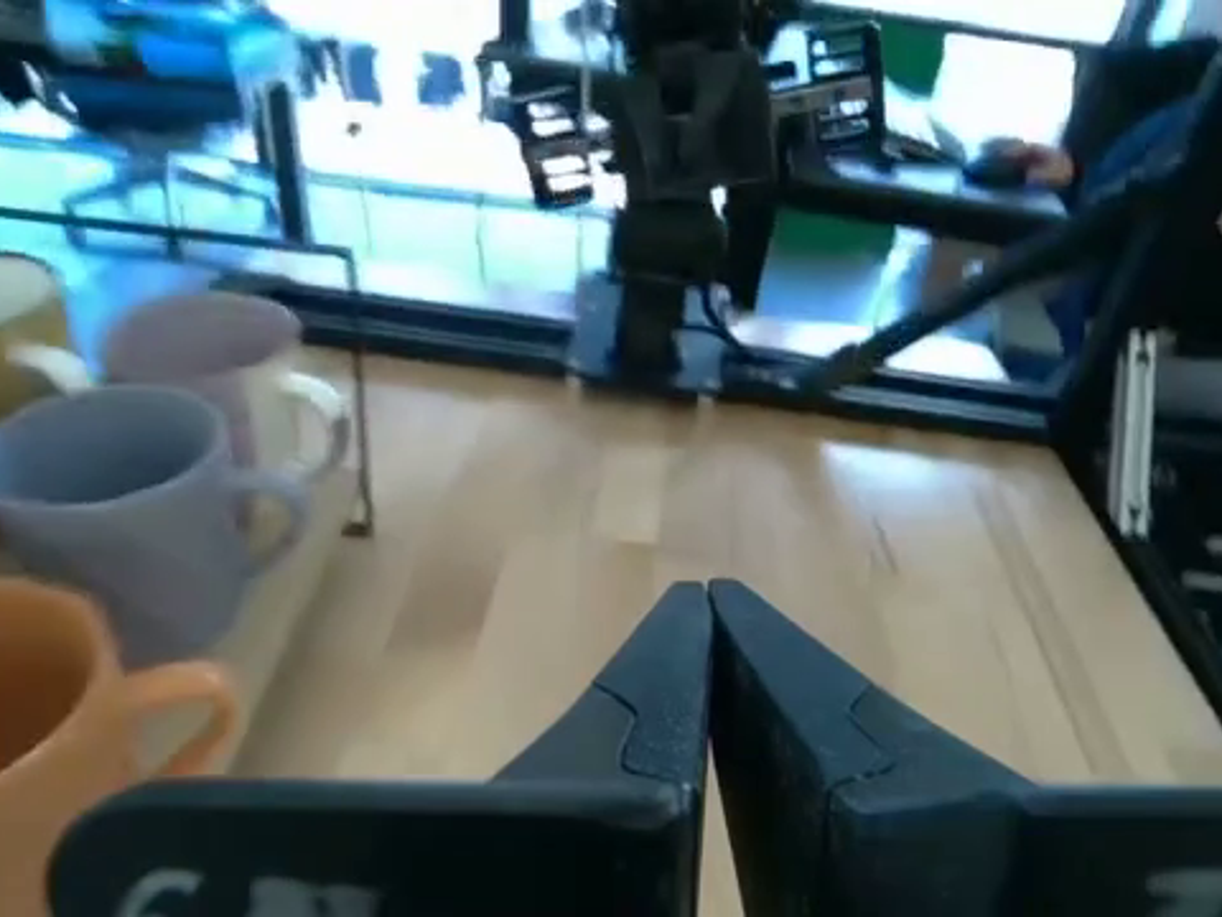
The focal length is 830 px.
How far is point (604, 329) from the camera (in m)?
0.721
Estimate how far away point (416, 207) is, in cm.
259.5
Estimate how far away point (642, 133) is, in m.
0.399
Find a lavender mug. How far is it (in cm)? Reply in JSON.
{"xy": [138, 497], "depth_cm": 30.4}
